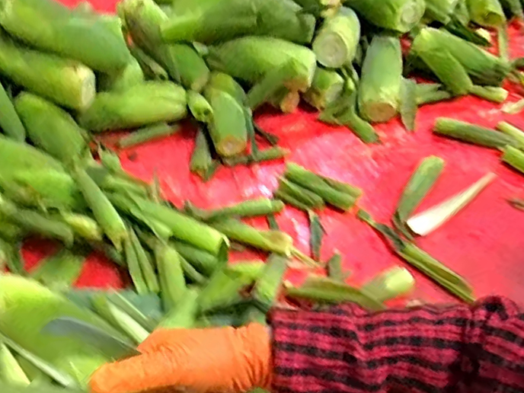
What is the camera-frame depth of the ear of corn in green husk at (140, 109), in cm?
82.7
